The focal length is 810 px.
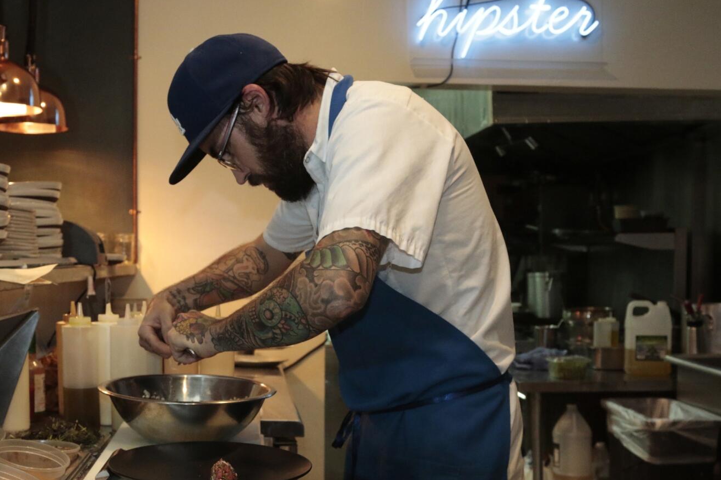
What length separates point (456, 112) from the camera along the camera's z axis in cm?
435

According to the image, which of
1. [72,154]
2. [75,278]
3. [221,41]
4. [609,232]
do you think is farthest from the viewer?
[609,232]

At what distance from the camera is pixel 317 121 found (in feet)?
5.07

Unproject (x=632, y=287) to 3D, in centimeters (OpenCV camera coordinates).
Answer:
(161, 28, 475)

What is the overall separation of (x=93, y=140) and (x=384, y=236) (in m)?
2.26

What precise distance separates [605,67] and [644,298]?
157 centimetres

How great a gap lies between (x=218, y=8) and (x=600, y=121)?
1.76m

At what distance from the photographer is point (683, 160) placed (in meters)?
4.55

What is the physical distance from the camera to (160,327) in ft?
5.78

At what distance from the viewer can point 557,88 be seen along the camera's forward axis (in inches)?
134

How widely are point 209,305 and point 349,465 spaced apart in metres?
0.51

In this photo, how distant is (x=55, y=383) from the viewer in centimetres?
212

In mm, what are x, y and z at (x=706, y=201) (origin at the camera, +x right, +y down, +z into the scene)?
(1900, -213, 4394)

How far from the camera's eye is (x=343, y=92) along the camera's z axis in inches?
59.9

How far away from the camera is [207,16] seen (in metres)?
3.25

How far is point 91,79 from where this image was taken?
3.23 metres

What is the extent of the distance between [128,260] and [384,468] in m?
1.86

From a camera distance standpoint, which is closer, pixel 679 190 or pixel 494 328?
pixel 494 328

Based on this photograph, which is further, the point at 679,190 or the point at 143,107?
the point at 679,190

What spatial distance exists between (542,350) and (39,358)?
2424 millimetres

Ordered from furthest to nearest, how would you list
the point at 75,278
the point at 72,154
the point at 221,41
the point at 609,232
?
1. the point at 609,232
2. the point at 72,154
3. the point at 75,278
4. the point at 221,41

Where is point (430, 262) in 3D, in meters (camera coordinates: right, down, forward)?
(0.13, 0.04, 1.52)

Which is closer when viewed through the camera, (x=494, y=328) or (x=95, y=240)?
(x=494, y=328)
